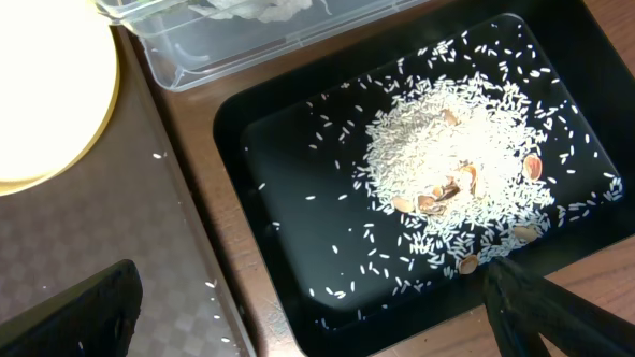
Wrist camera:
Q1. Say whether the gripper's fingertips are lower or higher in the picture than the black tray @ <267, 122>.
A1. lower

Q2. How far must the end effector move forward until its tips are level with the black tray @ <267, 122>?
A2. 19.1 centimetres

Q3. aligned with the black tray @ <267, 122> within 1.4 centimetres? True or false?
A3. false

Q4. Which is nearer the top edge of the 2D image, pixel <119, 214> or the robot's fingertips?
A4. pixel <119, 214>

